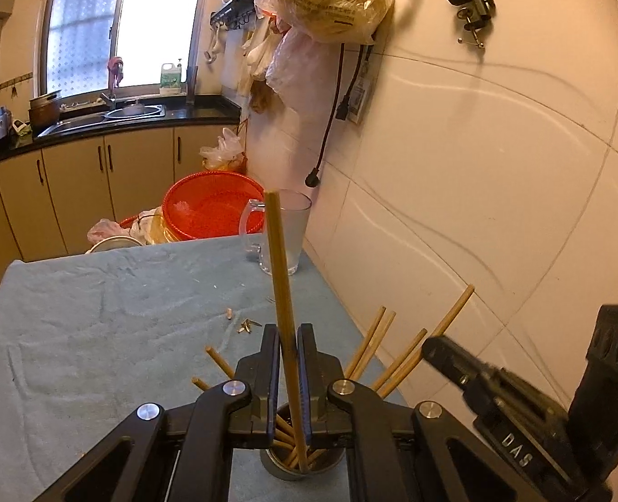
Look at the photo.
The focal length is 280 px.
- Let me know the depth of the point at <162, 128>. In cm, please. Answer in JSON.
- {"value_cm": 114.2}
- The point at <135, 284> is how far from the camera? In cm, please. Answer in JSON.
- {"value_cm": 43.1}
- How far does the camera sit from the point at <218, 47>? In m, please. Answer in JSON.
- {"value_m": 1.180}
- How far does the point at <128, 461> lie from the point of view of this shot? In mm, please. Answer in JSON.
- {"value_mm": 41}
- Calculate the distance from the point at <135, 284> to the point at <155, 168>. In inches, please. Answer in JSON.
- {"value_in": 41.9}
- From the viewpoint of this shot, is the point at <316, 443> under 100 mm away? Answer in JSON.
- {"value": true}
